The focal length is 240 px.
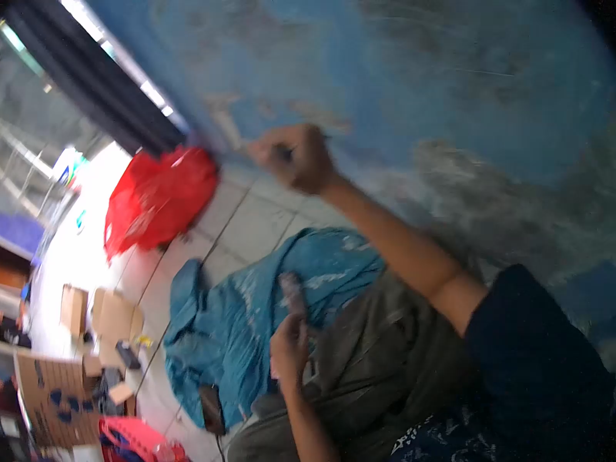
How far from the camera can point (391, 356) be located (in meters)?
0.339

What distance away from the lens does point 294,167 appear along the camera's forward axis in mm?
226

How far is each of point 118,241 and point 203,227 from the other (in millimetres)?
437

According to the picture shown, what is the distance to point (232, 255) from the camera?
2.253 feet

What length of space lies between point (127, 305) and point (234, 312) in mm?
564

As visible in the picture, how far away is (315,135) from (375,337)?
32.3 centimetres

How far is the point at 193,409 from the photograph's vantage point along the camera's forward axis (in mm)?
511

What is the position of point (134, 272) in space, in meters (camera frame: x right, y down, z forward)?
(-0.710, 0.169, 0.777)

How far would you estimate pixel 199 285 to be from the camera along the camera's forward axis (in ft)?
2.134

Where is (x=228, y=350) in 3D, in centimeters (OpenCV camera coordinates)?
(-20.6, 31.5, 54.5)

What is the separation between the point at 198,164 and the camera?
767 mm

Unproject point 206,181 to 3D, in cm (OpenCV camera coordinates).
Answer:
(-35.3, -17.6, 77.1)

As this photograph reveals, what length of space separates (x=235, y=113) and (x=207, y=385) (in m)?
0.737

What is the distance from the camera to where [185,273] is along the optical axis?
0.689 meters

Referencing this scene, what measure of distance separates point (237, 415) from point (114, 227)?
35.21 inches

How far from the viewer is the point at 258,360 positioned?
0.514 metres

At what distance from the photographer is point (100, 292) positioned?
0.774 metres

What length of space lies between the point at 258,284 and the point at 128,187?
28.59 inches
